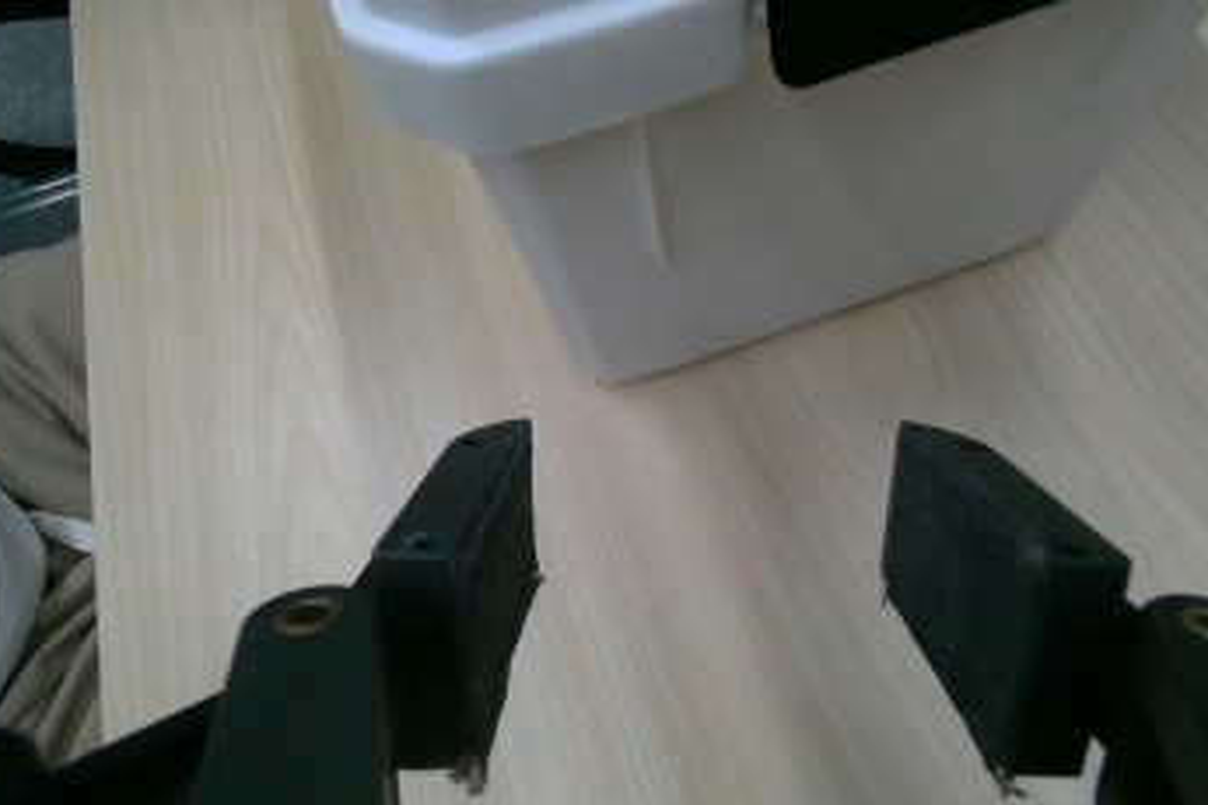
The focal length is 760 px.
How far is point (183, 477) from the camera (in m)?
0.240
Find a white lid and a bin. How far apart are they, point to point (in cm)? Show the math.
White lid: pixel (498, 75), depth ≈ 10.6 cm
Bin: pixel (726, 201), depth ≈ 16.1 cm
Offset in the image plane ≈ 3.8 cm
Depth offset = 16.1 − 10.6 = 5.5 cm
Total distance = √(offset in the image plane² + depth offset²) = √(3.8² + 5.5²) = 6.7 cm
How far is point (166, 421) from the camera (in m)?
0.249
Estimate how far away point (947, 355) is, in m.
0.225
